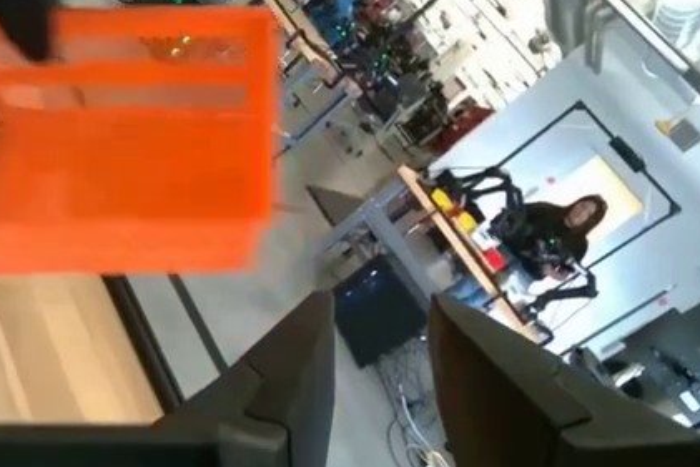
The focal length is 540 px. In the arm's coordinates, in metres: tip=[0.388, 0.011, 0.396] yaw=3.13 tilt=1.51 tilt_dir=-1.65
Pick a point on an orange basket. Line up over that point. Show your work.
Orange basket: pixel (78, 163)
Where the gripper would land: below the picture
Gap right in the picture ≈ -0.081 m
Gap up in the picture ≈ 0.170 m
Picture right, in the arm's axes = (cos(yaw), sin(yaw)) = (cos(3.13), sin(3.13)) = (-1.000, 0.012)
Picture up, in the arm's axes = (-sin(yaw), cos(yaw)) = (-0.012, -1.000)
Move = gap right * picture right + gap up * picture up = -0.081 * (-1.000, 0.012) + 0.170 * (-0.012, -1.000) = (0.079, -0.171) m
New position = tip + move = (0.388, 0.011) + (0.079, -0.171) = (0.467, -0.160) m
Length of the move = sqrt(0.079^2 + (-0.171)^2) = 0.188 m
Lined up before the move (within 0.02 m)? 0.188 >= 0.02, so no
